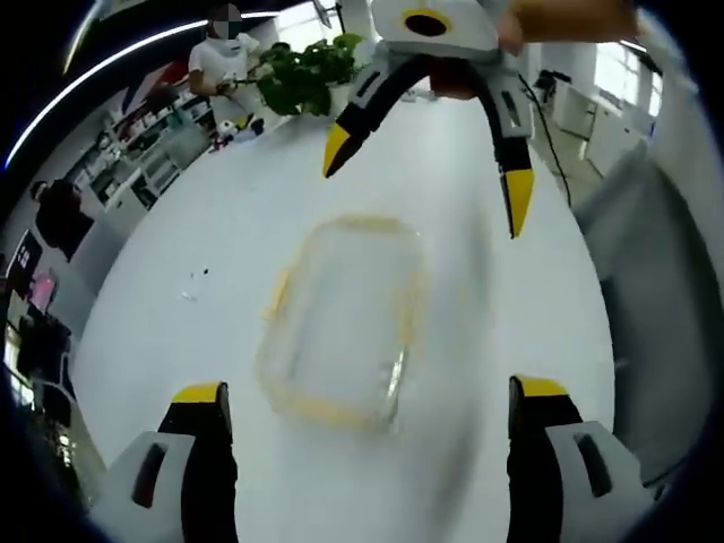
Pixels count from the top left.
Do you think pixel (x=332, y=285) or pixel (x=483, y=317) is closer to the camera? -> Of pixel (x=332, y=285) and pixel (x=483, y=317), nearest the camera position is pixel (x=483, y=317).
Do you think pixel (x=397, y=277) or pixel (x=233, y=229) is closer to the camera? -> Of pixel (x=397, y=277) and pixel (x=233, y=229), nearest the camera position is pixel (x=397, y=277).
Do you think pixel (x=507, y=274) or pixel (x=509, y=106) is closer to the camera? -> Of pixel (x=507, y=274) and pixel (x=509, y=106), nearest the camera position is pixel (x=509, y=106).
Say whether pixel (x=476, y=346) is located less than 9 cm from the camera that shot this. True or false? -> False.
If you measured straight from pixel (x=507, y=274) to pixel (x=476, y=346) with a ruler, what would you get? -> Pixel (x=507, y=274) and pixel (x=476, y=346) are 9.9 cm apart.
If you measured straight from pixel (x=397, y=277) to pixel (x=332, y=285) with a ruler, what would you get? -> As the crow flies, pixel (x=397, y=277) to pixel (x=332, y=285) is 7.6 cm.
